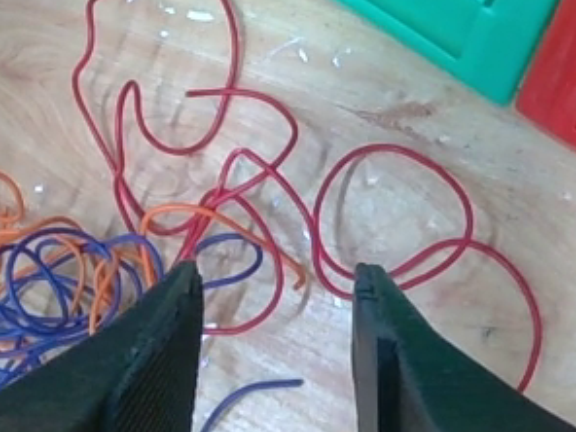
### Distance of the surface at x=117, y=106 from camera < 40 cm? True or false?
true

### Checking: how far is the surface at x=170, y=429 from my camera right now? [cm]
Close to 11.3 cm.

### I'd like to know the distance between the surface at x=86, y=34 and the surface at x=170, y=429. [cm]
Just about 19.6 cm.

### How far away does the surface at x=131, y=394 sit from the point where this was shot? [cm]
Looks like 9.0 cm.

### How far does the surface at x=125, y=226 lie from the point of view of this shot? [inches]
10.6 in from the camera.

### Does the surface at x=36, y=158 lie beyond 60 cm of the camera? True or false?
false

